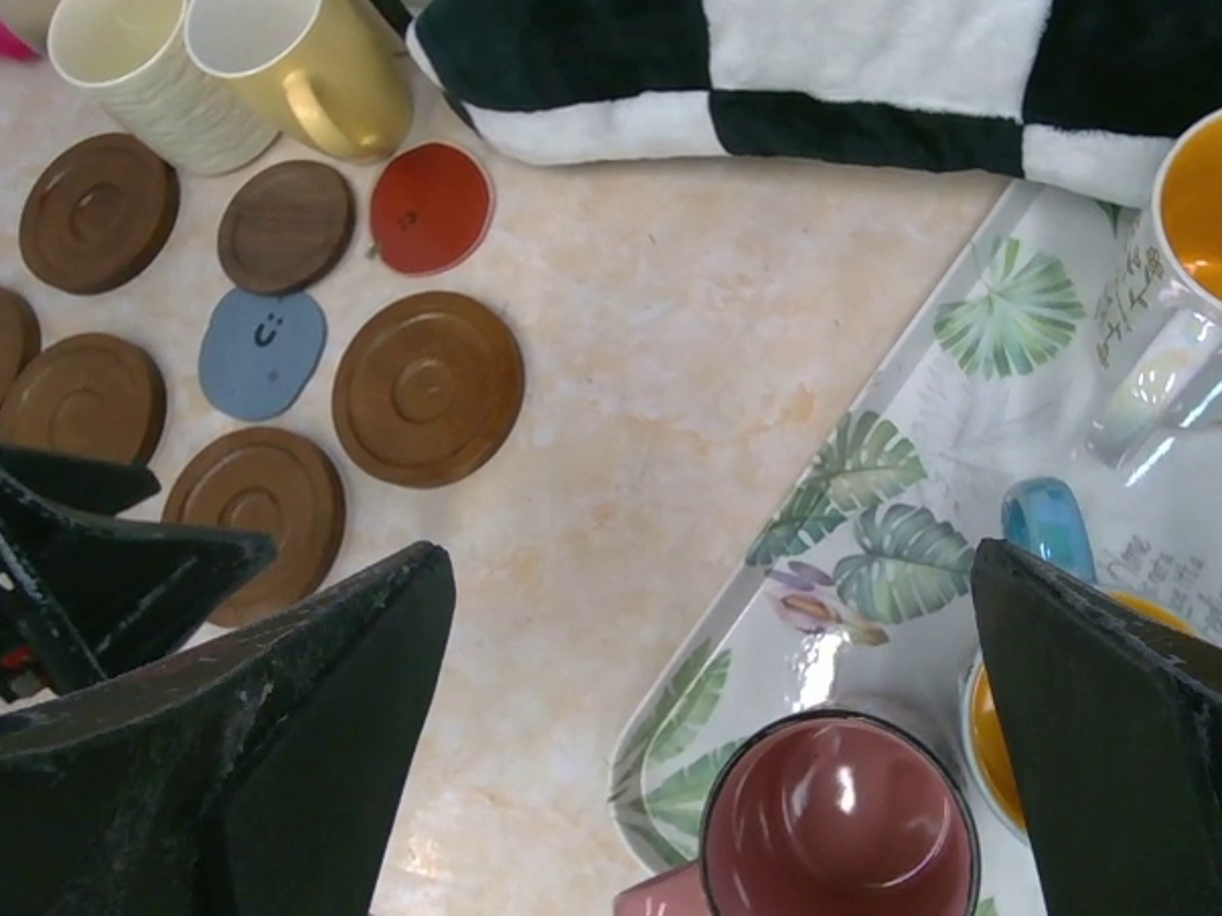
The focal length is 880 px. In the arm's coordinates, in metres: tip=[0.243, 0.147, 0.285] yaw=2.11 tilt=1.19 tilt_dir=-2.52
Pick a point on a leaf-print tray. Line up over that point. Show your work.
Leaf-print tray: at (837, 617)
Spot straight below the gripper: (843, 658)
Error right in the picture ≈ -0.003 m
Error up in the picture ≈ 0.019 m
Picture right, in the arm's axes = (cos(yaw), sin(yaw)) = (cos(2.11), sin(2.11)) = (-0.513, 0.858)
Picture up, in the arm's axes = (-sin(yaw), cos(yaw)) = (-0.858, -0.513)
Move = error right * picture right + error up * picture up = -0.003 * (-0.513, 0.858) + 0.019 * (-0.858, -0.513) = (-0.015, -0.012) m
Target = tip + move = (0.243, 0.147) + (-0.015, -0.012) = (0.228, 0.135) m
Distance to move = sqrt((-0.015)^2 + (-0.012)^2) = 0.019 m
Lined up to begin with (within 0.02 m)? 0.019 < 0.02, so yes
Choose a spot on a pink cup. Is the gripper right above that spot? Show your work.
Pink cup: at (837, 835)
Spot straight below the gripper: (843, 658)
Error right in the picture ≈ 0.003 m
Error up in the picture ≈ -0.063 m
Picture right, in the arm's axes = (cos(yaw), sin(yaw)) = (cos(2.11), sin(2.11)) = (-0.513, 0.858)
Picture up, in the arm's axes = (-sin(yaw), cos(yaw)) = (-0.858, -0.513)
Move = error right * picture right + error up * picture up = 0.003 * (-0.513, 0.858) + (-0.063) * (-0.858, -0.513) = (0.053, 0.035) m
Target = tip + move = (0.243, 0.147) + (0.053, 0.035) = (0.296, 0.182) m
Distance to move = sqrt(0.053^2 + 0.035^2) = 0.064 m
Lined up (within 0.02 m)? 0.064 >= 0.02, so no
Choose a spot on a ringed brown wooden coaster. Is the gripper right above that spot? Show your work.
Ringed brown wooden coaster: at (258, 485)
Spot straight below the gripper: (843, 658)
Error right in the picture ≈ -0.317 m
Error up in the picture ≈ 0.096 m
Picture right, in the arm's axes = (cos(yaw), sin(yaw)) = (cos(2.11), sin(2.11)) = (-0.513, 0.858)
Picture up, in the arm's axes = (-sin(yaw), cos(yaw)) = (-0.858, -0.513)
Move = error right * picture right + error up * picture up = -0.317 * (-0.513, 0.858) + 0.096 * (-0.858, -0.513) = (0.080, -0.321) m
Target = tip + move = (0.243, 0.147) + (0.080, -0.321) = (0.323, -0.174) m
Distance to move = sqrt(0.080^2 + (-0.321)^2) = 0.331 m
Lined up (within 0.02 m)? 0.331 >= 0.02, so no
